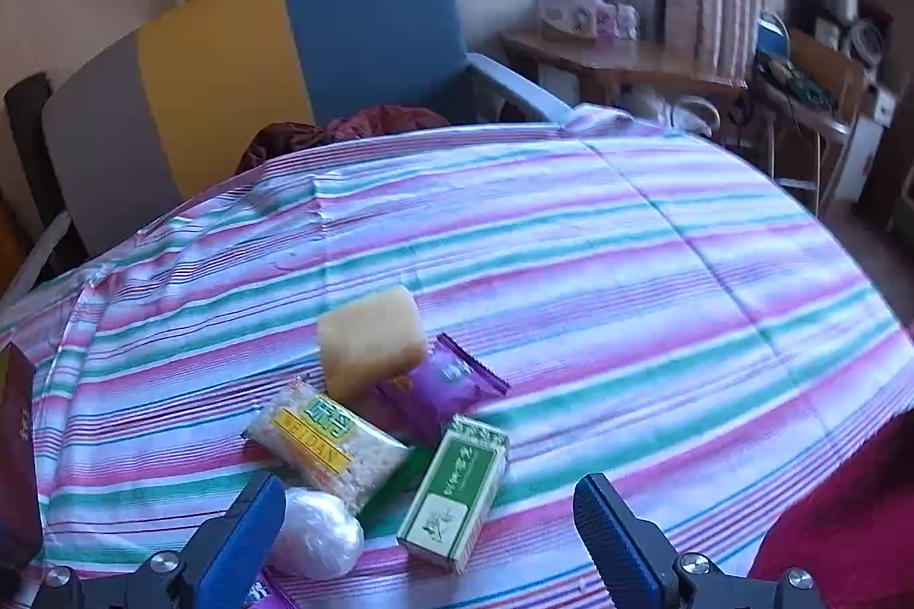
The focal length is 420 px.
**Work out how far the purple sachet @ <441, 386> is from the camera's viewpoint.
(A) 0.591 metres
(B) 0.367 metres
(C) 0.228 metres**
(C) 0.228 metres

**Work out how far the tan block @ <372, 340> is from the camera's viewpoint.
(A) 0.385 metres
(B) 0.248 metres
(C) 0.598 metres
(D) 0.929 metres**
(B) 0.248 metres

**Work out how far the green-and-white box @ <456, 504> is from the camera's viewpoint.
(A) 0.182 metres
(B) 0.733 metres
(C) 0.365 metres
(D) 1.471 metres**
(A) 0.182 metres

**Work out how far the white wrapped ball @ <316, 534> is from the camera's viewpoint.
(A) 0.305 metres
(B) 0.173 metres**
(B) 0.173 metres

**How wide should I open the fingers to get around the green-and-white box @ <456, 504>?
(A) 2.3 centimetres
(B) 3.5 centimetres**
(B) 3.5 centimetres

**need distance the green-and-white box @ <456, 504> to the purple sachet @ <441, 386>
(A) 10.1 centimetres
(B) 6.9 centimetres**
(B) 6.9 centimetres

